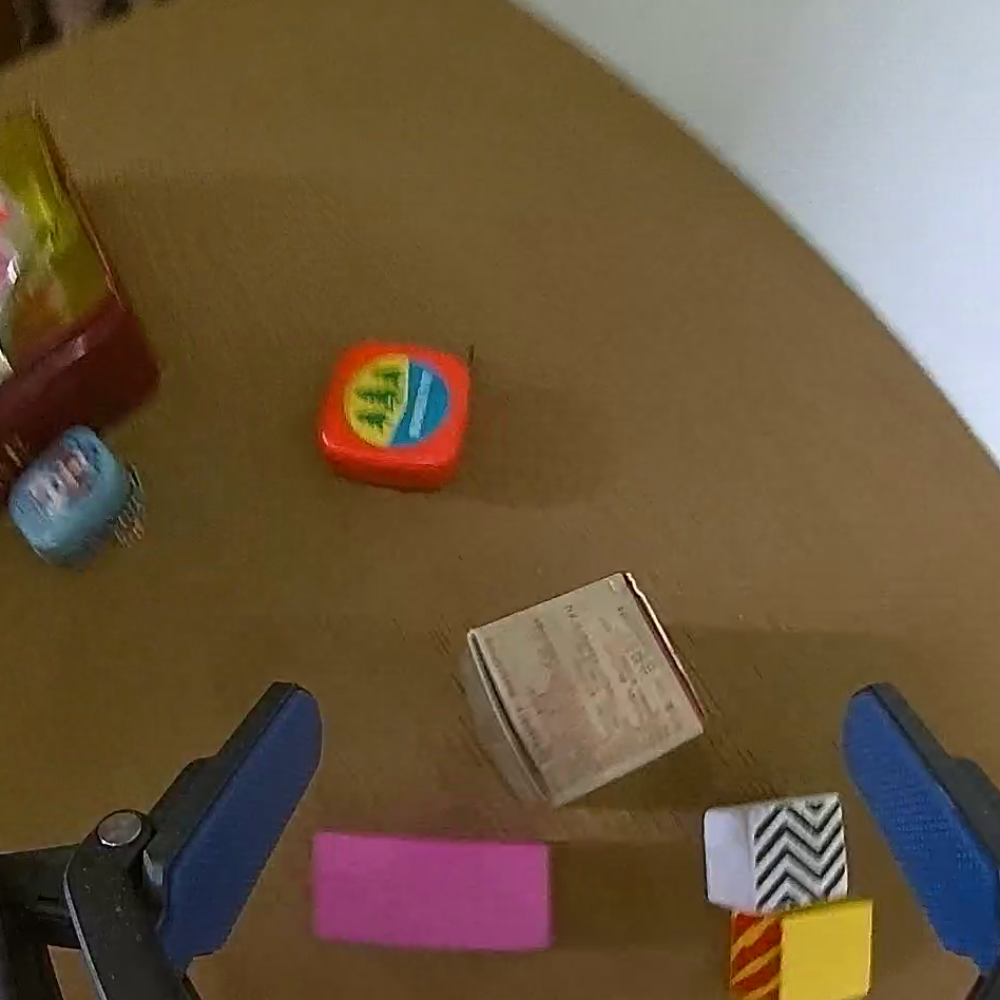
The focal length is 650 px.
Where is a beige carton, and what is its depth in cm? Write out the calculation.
Location: (587, 686)
Endpoints: (532, 606), (621, 778)
Apparent size = sqrt((621 - 532)^2 + (778 - 606)^2) = 194 px
Physical size: about 4.5 cm
Depth = focal length * physical size / apparent size = 650 * 4.5 / 194 = 15.1 cm
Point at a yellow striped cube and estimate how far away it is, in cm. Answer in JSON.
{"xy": [803, 955], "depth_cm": 13.6}
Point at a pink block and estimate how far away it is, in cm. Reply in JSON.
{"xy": [434, 891], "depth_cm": 14.1}
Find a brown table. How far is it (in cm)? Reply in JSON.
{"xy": [481, 158], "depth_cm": 28.6}
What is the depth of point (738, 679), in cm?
20.1
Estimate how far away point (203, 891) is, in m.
0.060
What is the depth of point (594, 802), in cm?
17.5
